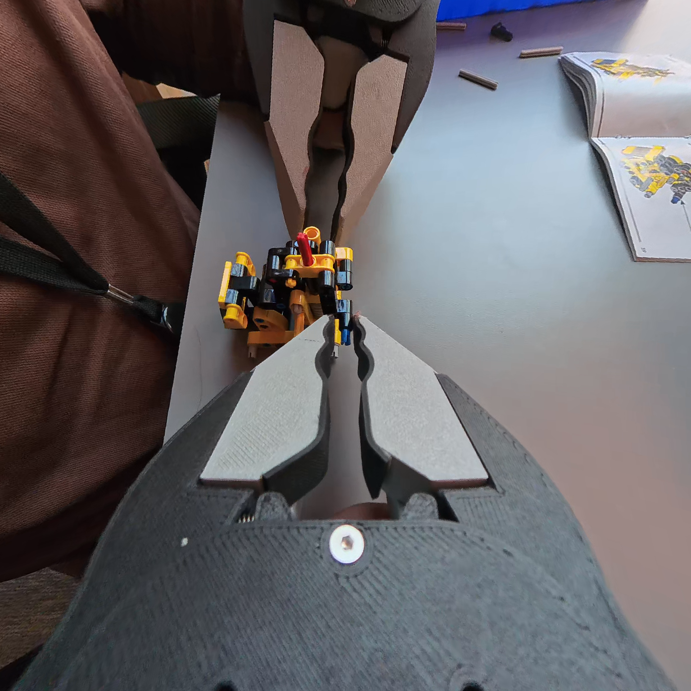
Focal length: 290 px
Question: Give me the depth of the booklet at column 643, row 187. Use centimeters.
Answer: Approximately 20.6 centimeters.

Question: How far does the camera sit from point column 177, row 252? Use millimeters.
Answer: Roughly 218 millimeters from the viewpoint.

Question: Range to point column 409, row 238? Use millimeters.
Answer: The depth is 204 millimeters.

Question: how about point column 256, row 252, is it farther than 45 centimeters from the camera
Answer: No

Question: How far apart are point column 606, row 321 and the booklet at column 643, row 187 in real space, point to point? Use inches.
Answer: 4.6 inches or so.

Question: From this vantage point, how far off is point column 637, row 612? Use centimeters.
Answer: 12.2 centimeters from the camera.

